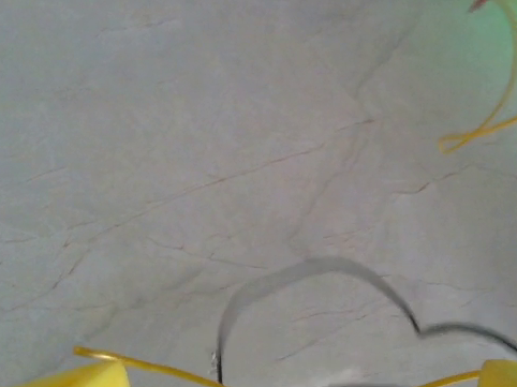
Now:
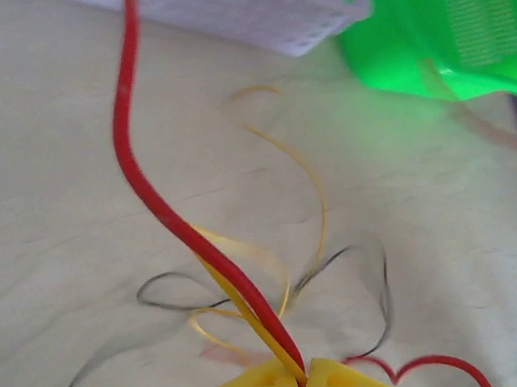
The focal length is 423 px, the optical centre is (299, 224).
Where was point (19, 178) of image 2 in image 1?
[57, 146]
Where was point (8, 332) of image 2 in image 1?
[53, 340]
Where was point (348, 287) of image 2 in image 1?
[470, 277]
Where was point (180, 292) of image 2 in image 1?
[257, 287]
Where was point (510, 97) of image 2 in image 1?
out of view
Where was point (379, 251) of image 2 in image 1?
[516, 228]
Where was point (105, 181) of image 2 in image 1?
[165, 146]
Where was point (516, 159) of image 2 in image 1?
out of view
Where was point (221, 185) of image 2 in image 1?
[315, 145]
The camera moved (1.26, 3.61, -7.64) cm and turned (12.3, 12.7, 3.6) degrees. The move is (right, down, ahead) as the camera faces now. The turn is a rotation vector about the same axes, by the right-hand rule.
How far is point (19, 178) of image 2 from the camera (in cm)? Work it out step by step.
Same point in image 1: (57, 146)
Lens distortion: small
Without the rotation = (57, 146) rotated by (-12.3, -12.7, -3.6) degrees = (-86, 253)
Parallax in x = -86 - 19 = -105 px
Pixels from centre = -86 - 299 = -385 px
Depth = (focal length * move right - pixels from centre * move ahead) / parallax = (423 * 1.26 - (-385) * (-7.64)) / (-105) = (532.98 - 2941.4) / (-105) = -2408.42 / (-105) = 22.9 cm
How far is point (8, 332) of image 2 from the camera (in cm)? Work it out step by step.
Same point in image 1: (53, 340)
Lens distortion: small
Without the rotation = (53, 340) rotated by (-12.3, -12.7, -3.6) degrees = (-117, 504)
Parallax in y = 504 - 332 = 172 px
Pixels from centre = 504 - 224 = 280 px
Depth = (focal length * move down - pixels from centre * move ahead) / parallax = (423 * 3.61 - 280 * (-7.64)) / 172 = (1527.03 - (-2139.2)) / 172 = 3666.23 / 172 = 21.3 cm
